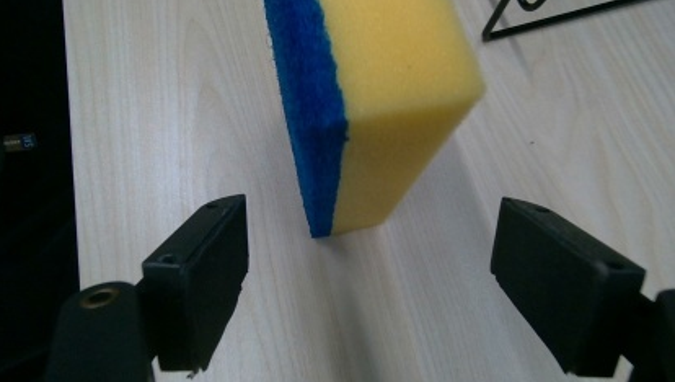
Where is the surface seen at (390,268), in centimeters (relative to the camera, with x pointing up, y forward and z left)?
(-3.5, 16.1, -2.4)

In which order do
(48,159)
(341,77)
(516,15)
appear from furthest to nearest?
1. (48,159)
2. (516,15)
3. (341,77)

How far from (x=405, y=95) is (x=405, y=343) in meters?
0.124

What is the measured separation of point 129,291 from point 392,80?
5.9 cm

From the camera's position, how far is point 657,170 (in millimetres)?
178

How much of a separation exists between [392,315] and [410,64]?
122 millimetres

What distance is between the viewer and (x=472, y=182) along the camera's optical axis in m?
0.174

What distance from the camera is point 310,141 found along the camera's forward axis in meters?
0.066

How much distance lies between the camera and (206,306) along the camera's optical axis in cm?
7.1

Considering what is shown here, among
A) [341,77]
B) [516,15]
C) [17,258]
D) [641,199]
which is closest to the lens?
[341,77]

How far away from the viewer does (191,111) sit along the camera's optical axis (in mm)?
180

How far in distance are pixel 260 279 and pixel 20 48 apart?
1.013 ft

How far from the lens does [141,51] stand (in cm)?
18.9

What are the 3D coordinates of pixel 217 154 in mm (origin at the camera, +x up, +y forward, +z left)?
(18, 174, 59)

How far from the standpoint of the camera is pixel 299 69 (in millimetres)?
65

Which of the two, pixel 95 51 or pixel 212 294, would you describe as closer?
pixel 212 294

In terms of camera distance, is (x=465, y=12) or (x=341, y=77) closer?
(x=341, y=77)

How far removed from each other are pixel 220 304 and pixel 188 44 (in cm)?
16.3

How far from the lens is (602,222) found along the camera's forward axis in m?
0.170

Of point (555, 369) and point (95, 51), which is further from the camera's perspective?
point (95, 51)

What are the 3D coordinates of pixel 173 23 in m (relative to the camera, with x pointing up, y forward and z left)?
(0.093, 0.195, 0.091)

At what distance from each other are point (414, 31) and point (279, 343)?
0.134 metres

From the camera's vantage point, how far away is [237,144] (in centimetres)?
17.6
